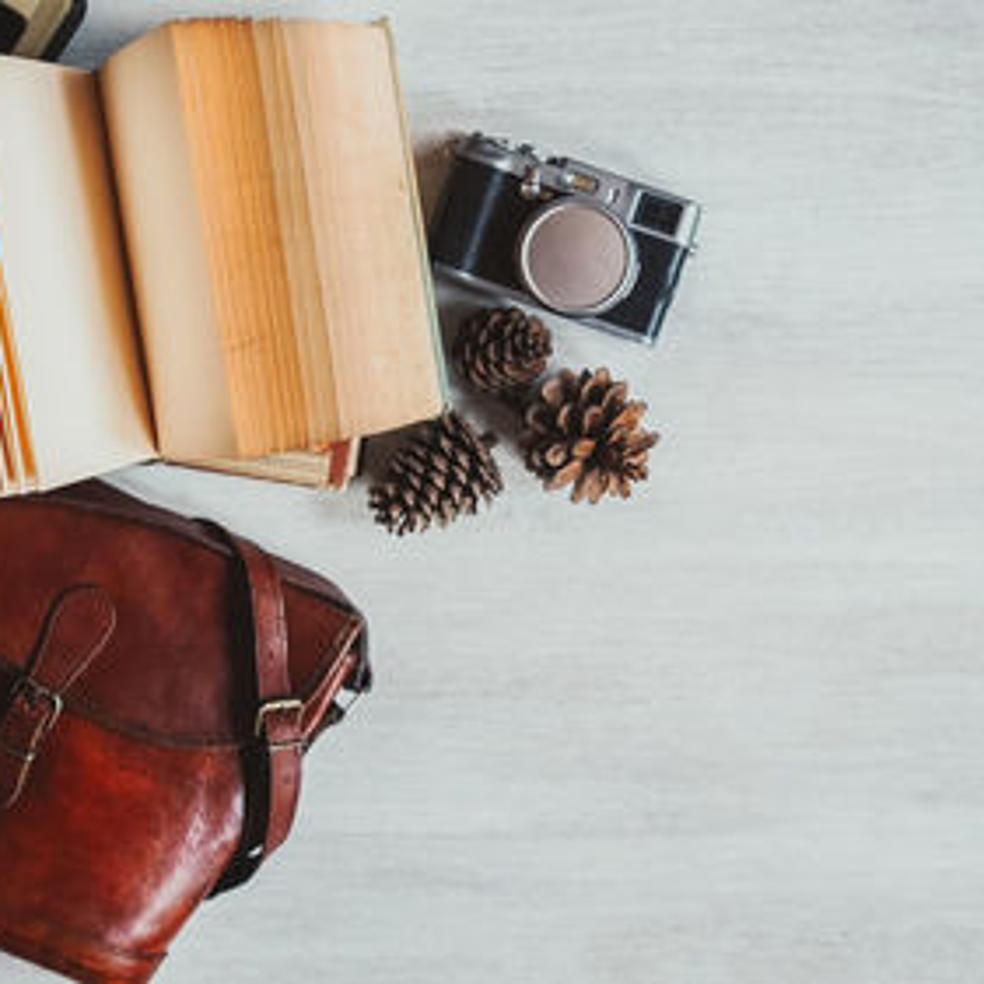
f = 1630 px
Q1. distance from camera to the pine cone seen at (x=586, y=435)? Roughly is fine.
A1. 81 cm

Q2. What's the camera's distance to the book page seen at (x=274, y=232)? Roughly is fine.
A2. 69 cm

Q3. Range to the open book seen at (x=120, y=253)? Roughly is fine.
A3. 74 cm

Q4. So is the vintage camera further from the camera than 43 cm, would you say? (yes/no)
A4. yes

